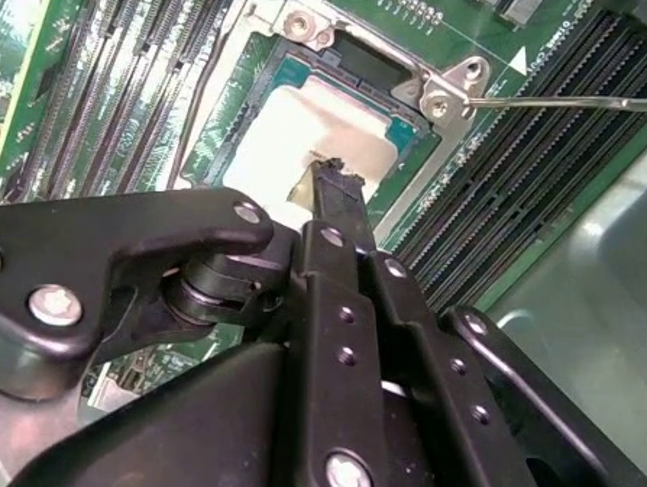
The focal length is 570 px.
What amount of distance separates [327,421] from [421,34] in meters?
0.12

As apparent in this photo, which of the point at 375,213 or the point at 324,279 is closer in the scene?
the point at 324,279

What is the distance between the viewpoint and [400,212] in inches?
7.50

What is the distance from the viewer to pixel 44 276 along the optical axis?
72 mm

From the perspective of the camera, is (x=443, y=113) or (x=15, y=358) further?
(x=443, y=113)

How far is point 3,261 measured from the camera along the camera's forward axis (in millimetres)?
70

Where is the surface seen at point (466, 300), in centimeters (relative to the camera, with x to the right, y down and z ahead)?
(5.2, 2.1, 21.2)

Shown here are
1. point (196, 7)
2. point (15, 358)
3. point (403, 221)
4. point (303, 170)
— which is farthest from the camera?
point (403, 221)

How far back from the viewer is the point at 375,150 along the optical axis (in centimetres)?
17.0

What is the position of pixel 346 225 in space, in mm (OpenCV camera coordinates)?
(5, -5, 141)

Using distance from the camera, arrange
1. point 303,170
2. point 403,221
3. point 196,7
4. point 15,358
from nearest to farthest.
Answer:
point 15,358 < point 196,7 < point 303,170 < point 403,221

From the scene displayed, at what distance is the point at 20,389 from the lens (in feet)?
0.21

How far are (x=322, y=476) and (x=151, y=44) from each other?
5.20 inches

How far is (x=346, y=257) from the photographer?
121 mm

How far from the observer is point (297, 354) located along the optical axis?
0.08 m

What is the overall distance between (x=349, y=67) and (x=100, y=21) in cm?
7.0

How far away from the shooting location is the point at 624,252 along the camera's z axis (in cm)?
18.2

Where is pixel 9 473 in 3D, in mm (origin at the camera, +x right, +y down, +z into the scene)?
(-34, 25, 59)

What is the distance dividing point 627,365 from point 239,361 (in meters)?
0.13

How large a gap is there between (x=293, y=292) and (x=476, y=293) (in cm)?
12.3

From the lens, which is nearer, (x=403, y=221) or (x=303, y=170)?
(x=303, y=170)

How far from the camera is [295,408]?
0.07m

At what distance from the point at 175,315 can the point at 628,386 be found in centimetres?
12.4
